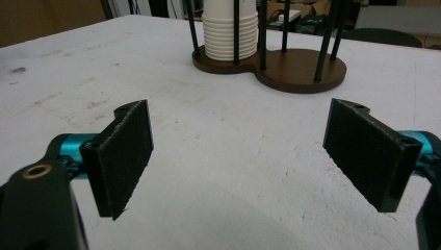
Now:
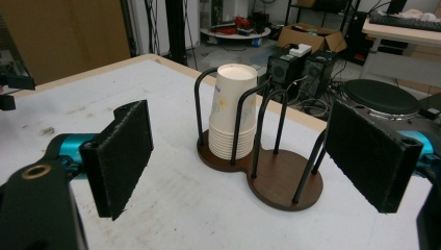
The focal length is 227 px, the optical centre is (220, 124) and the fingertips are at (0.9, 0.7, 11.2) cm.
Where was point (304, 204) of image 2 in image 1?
[328, 81]
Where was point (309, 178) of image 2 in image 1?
[328, 63]
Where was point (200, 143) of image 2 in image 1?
[195, 54]
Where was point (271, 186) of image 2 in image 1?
[286, 74]
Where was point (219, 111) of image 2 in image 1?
out of view
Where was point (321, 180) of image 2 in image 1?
[343, 63]
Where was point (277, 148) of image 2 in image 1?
[284, 48]
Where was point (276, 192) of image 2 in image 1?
[292, 76]
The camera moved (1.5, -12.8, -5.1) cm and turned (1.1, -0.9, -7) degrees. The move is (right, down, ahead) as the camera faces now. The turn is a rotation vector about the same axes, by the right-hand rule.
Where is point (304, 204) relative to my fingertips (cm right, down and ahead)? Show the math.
Match in image 1: (328, 81)
Lens distortion: small
Without the rotation = (328, 81) rotated by (-1.1, 0.9, 7) degrees = (336, 99)
Shift in y = 99 - 204 = -105 px
Pixels from centre = 99 - 124 = -25 px
Depth = (focal length * move down - pixels from centre * move ahead) / shift = (227 * (-12.8) - (-25) * (-5.1)) / (-105) = (-2905.6 - 127.5) / (-105) = -3033.1 / (-105) = 28.9 cm
Right of the camera = (x - centre x) * depth / focal length = (304 - 220) * 28.9 / 227 = 10.7 cm
Down from the camera = (y - centre y) * depth / focal length = (204 - 124) * 28.9 / 227 = 10.2 cm
Offset = (right, down, depth) - fingertips = (10.7, 10.2, 28.9) - (0.9, 0.7, 11.2) = (9.8, 9.5, 17.7) cm
Between the fingers? no
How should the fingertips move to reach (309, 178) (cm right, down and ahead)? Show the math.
Match in image 1: (328, 63)
Lens distortion: small
Without the rotation = (328, 63) rotated by (-1.1, 0.9, 7) degrees = (338, 81)
Shift in y = 81 - 178 = -97 px
Pixels from centre = 81 - 124 = -43 px
Depth = (focal length * move down - pixels from centre * move ahead) / shift = (227 * (-12.8) - (-43) * (-5.1)) / (-97) = (-2905.6 - 219.3) / (-97) = -3124.9 / (-97) = 32.2 cm
Right of the camera = (x - centre x) * depth / focal length = (309 - 220) * 32.2 / 227 = 12.6 cm
Down from the camera = (y - centre y) * depth / focal length = (178 - 124) * 32.2 / 227 = 7.7 cm
Offset = (right, down, depth) - fingertips = (12.6, 7.7, 32.2) - (0.9, 0.7, 11.2) = (11.7, 7.0, 21.0) cm
Between the fingers? no
